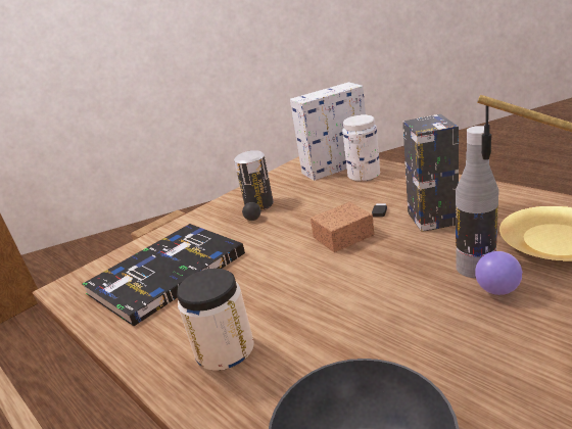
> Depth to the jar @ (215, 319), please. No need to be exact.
Roughly 641 millimeters
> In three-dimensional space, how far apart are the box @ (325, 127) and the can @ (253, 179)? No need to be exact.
Roughly 229 millimeters
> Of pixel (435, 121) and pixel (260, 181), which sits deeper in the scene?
Pixel (260, 181)
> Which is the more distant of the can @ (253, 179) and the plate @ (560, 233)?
The can
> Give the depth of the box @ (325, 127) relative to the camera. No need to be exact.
Roughly 1170 millimeters
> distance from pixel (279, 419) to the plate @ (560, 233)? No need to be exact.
Roughly 587 millimeters
